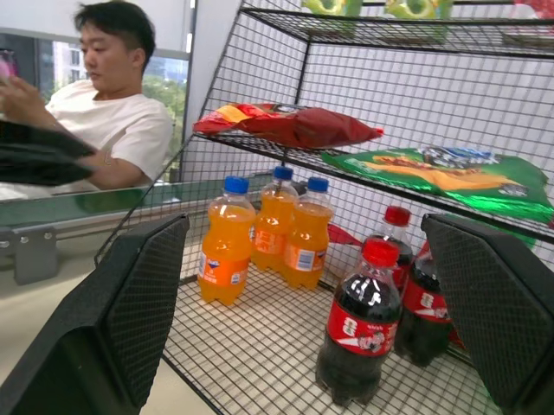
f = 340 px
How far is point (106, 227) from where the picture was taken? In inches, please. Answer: 18.2 in.
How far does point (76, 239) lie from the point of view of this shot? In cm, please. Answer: 43.8 cm.
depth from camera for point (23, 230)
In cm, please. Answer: 38.6 cm.
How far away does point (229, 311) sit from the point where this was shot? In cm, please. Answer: 41.7 cm.
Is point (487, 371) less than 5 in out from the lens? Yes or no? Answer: Yes.
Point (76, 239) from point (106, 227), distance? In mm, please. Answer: 38 mm.
